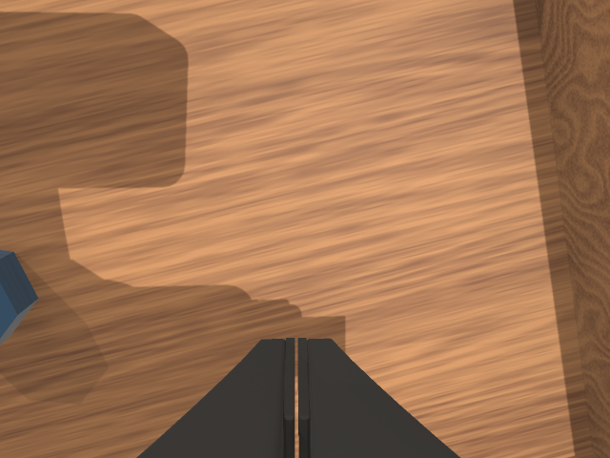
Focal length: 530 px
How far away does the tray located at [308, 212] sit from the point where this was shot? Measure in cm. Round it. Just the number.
15
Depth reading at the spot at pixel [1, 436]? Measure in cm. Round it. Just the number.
16
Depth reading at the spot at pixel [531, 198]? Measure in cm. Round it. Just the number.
16
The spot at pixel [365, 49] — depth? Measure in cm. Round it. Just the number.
15
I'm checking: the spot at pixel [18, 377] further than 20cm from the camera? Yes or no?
no
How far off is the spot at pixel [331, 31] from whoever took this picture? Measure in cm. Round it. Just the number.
14
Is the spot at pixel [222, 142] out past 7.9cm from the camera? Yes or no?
yes
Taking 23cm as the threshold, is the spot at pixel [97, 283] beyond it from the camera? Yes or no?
no
